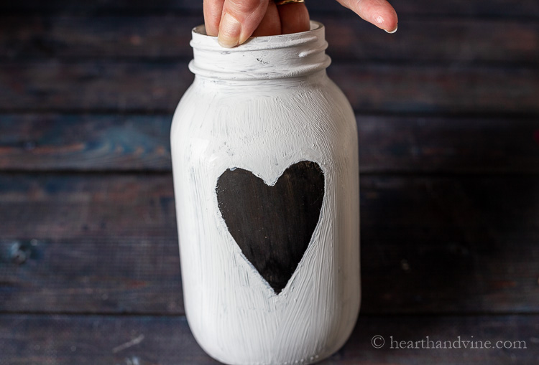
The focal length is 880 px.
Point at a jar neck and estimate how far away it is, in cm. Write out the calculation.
Location: (261, 56)
Endpoints: (190, 62), (324, 51)
Size in the image = √((324 − 190)² + (62 − 51)²) = 134 px
Physical size ≈ 6.8 cm
Depth = focal length × physical size ÷ size in the image = 880 × 6.8 ÷ 134 = 44.7 cm
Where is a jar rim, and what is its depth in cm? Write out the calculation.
Location: (256, 41)
Endpoints: (190, 43), (324, 30)
Size in the image = √((324 − 190)² + (43 − 30)²) = 135 px
Physical size ≈ 6.8 cm
Depth = focal length × physical size ÷ size in the image = 880 × 6.8 ÷ 135 = 44.3 cm
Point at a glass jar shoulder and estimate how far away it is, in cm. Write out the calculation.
Location: (263, 115)
Endpoints: (174, 117), (352, 112)
Size in the image = √((352 − 174)² + (117 − 112)²) = 178 px
Physical size ≈ 9.1 cm
Depth = focal length × physical size ÷ size in the image = 880 × 9.1 ÷ 178 = 45.0 cm
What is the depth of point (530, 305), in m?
0.539
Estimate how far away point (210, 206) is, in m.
0.460
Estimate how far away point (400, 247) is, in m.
0.586
